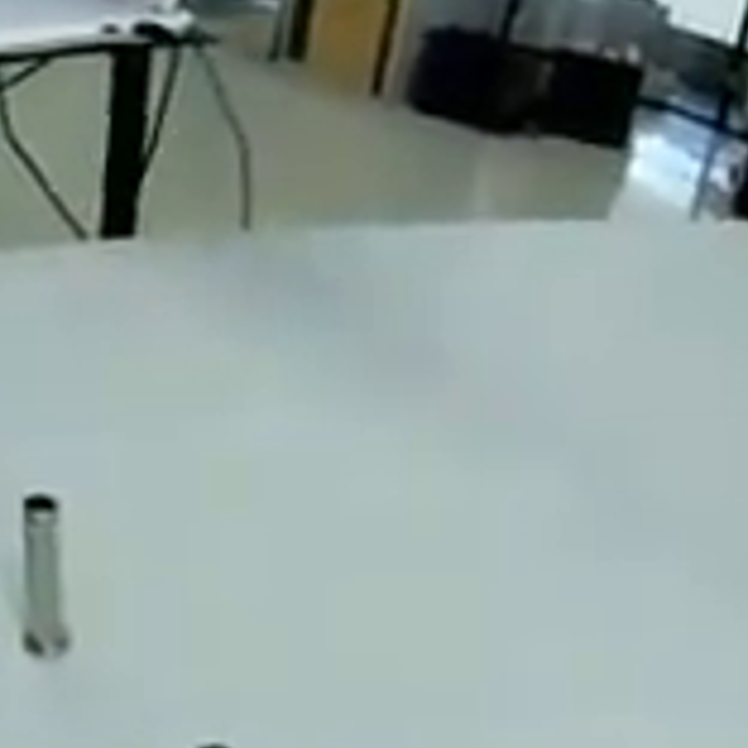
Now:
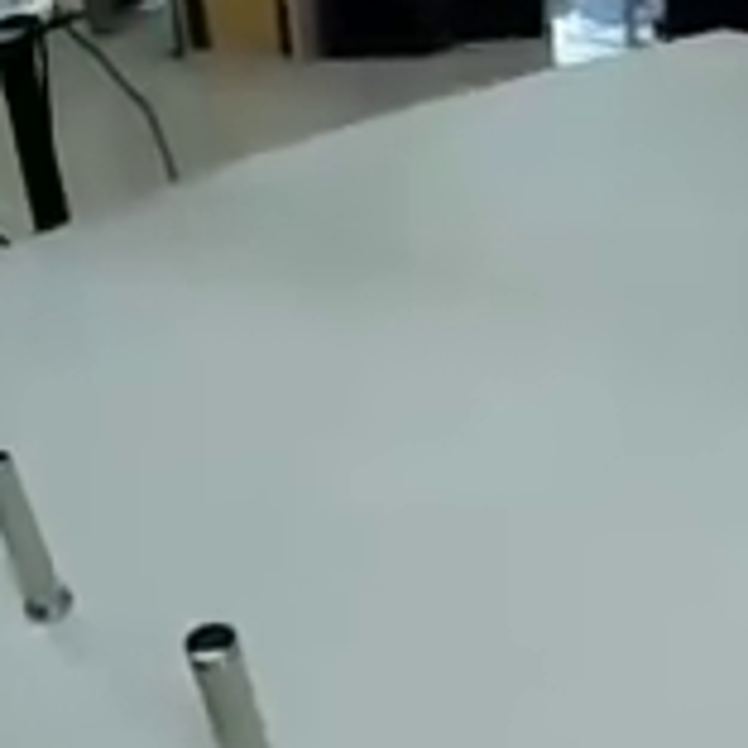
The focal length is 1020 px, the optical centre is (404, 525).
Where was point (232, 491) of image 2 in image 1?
[240, 580]
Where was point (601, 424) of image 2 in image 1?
[589, 615]
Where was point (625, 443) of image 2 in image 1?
[605, 641]
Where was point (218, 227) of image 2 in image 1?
[280, 288]
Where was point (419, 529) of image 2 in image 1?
[403, 674]
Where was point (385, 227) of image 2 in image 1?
[437, 341]
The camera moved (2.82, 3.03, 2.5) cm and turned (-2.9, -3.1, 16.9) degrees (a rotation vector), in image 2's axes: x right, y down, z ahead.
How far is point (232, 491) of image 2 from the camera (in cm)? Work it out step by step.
Match in image 1: (240, 580)
Lens distortion: small
Without the rotation = (240, 580) rotated by (2.9, 3.1, -16.9) degrees = (311, 566)
Disparity in x = 311 − 232 = 79 px
Pixels from centre = 311 − 404 = -93 px
Depth = (focal length × move right − pixels from centre × move ahead) / disparity = (1020 × 2.82 − (-93) × 2.5) / 79 = (2876.4 − (-232.5)) / 79 = 3108.9 / 79 = 39.4 cm
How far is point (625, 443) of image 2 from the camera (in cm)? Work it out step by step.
Match in image 1: (605, 641)
Lens distortion: small
Without the rotation = (605, 641) rotated by (2.9, 3.1, -16.9) degrees = (679, 519)
Disparity in y = 519 − 443 = 76 px
Pixels from centre = 519 − 525 = -6 px
Depth = (focal length × move down − pixels from centre × move ahead) / disparity = (1020 × 3.03 − (-6) × 2.5) / 76 = (3090.6 − (-15)) / 76 = 3105.6 / 76 = 40.9 cm
